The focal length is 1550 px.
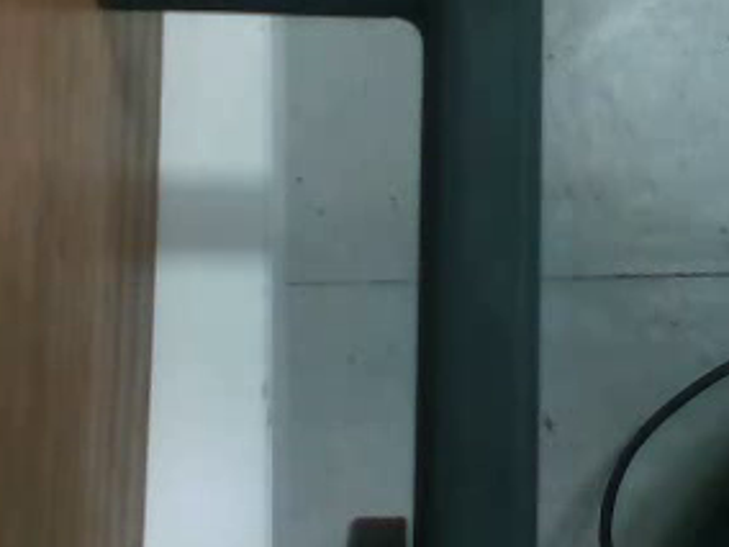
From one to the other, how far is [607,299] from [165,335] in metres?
0.617

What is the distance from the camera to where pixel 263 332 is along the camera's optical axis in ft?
0.894

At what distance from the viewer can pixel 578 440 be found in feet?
2.803

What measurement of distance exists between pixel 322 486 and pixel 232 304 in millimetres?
599

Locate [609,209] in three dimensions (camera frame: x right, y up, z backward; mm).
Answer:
(139, 37, -872)

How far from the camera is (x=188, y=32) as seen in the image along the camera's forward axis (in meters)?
0.278

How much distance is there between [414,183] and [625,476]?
0.202 m

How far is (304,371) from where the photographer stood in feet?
2.853

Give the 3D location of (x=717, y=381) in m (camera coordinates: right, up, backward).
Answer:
(0.197, -0.060, -0.855)

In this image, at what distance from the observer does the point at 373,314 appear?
86.9 centimetres

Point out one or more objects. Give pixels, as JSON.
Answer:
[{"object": "dark grey handle bar", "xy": [478, 181]}]

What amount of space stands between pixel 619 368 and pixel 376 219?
0.161 m

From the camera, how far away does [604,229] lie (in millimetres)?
870

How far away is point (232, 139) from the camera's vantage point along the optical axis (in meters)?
0.277

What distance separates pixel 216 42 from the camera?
0.279m

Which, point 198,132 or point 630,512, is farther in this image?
point 630,512

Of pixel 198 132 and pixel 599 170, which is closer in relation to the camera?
pixel 198 132
